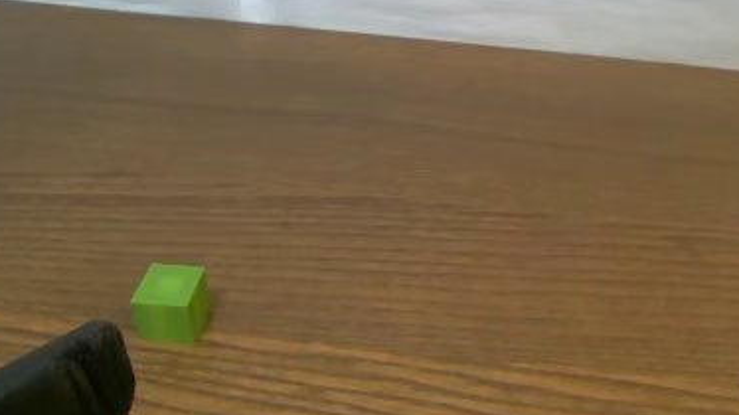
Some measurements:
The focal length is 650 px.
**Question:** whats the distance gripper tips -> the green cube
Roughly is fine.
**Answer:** Roughly 23 centimeters

